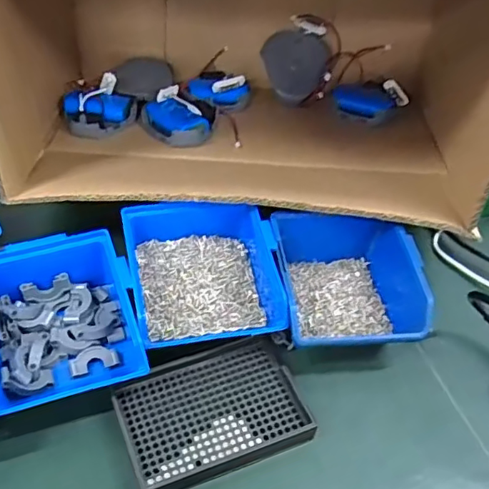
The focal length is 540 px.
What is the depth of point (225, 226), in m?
0.419
